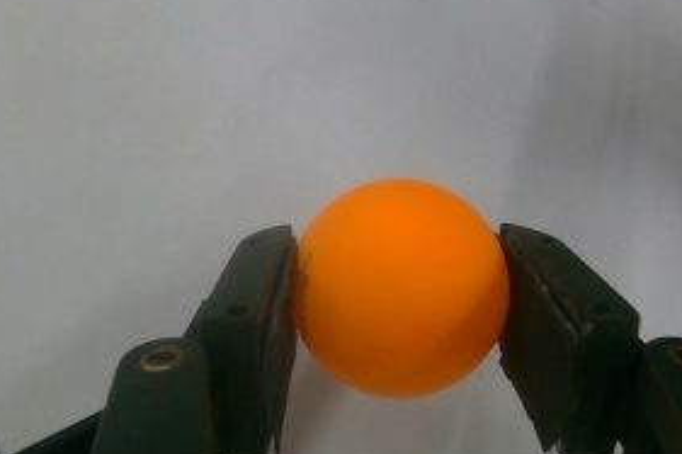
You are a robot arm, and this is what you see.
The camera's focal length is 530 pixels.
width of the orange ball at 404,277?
I'd put it at 3.2 cm.
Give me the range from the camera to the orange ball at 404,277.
The depth is 7.3 cm.
